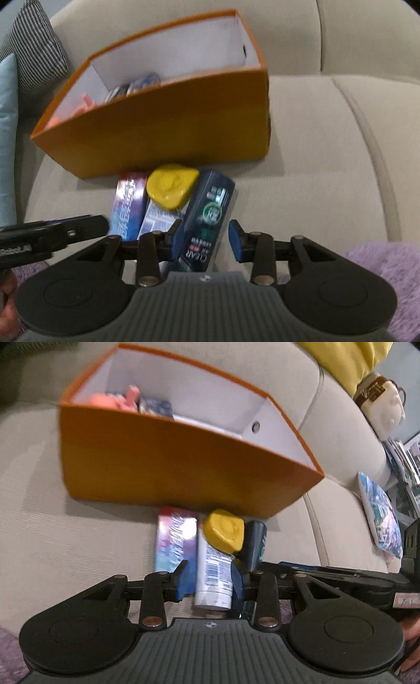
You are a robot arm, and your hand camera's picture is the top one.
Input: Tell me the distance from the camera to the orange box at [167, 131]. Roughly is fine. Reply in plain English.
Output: Maybe 7 inches.
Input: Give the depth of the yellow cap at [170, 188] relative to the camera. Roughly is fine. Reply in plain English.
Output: Approximately 7 inches.
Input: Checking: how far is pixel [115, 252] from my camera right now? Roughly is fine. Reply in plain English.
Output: About 3 inches from the camera.
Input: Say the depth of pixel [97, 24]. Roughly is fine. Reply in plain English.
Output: 9 inches or so.
